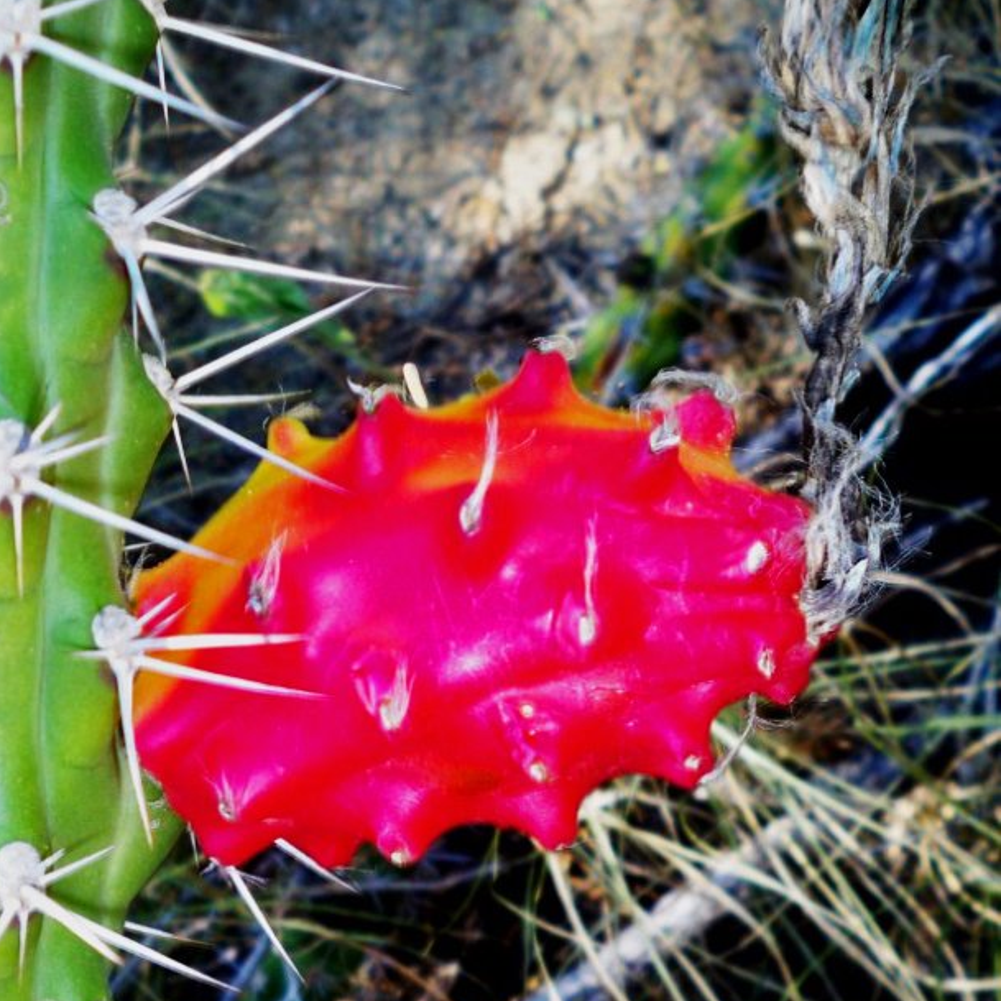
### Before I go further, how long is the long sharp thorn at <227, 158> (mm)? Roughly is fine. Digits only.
18

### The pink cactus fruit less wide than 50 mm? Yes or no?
Yes

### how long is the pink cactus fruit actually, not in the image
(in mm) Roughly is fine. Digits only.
52

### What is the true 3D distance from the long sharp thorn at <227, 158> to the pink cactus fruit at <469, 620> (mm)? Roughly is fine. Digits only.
41

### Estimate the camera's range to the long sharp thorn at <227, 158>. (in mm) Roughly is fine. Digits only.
211

